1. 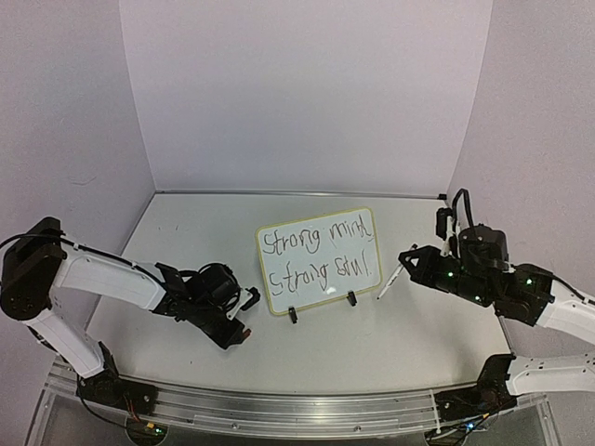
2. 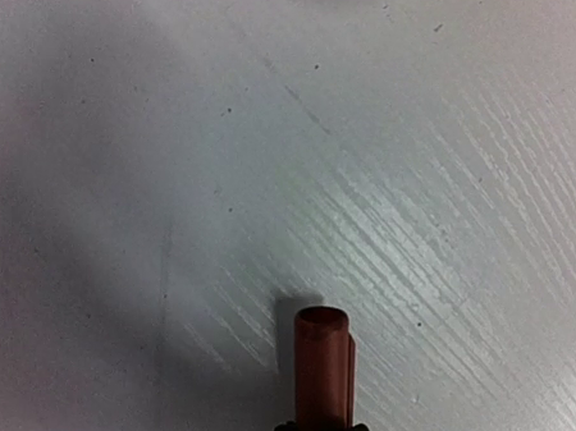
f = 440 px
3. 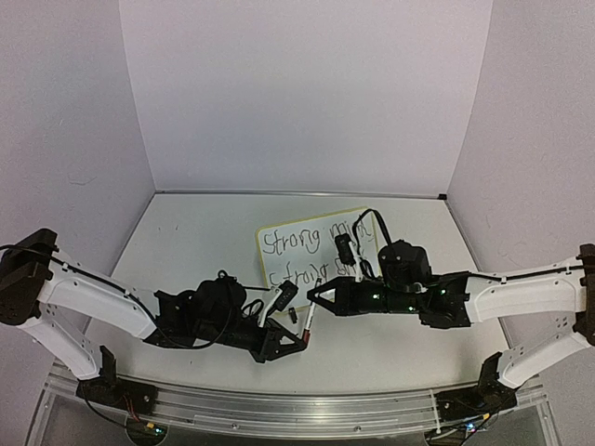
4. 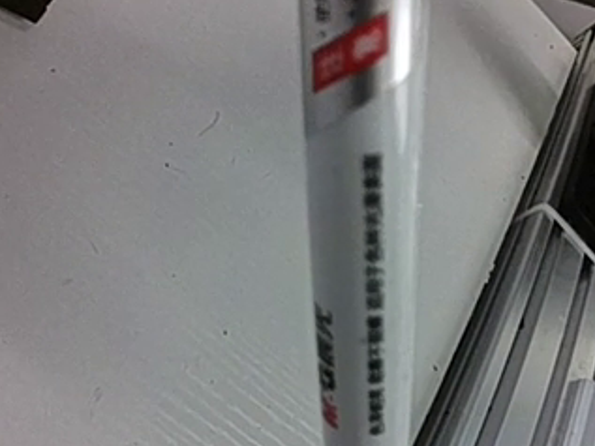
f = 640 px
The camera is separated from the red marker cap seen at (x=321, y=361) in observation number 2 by 84 mm.
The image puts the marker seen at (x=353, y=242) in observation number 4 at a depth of 52 mm.
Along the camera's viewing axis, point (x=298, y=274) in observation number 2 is 95 mm out.
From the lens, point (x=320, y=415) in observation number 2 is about 84 mm away.
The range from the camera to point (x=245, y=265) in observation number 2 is 94 mm.
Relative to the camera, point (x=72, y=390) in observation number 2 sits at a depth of 93 mm.
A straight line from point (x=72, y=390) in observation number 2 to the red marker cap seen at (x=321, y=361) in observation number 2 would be 62 mm long.
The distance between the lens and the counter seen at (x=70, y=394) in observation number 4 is 187 mm.
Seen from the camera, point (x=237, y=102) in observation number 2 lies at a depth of 91 mm.
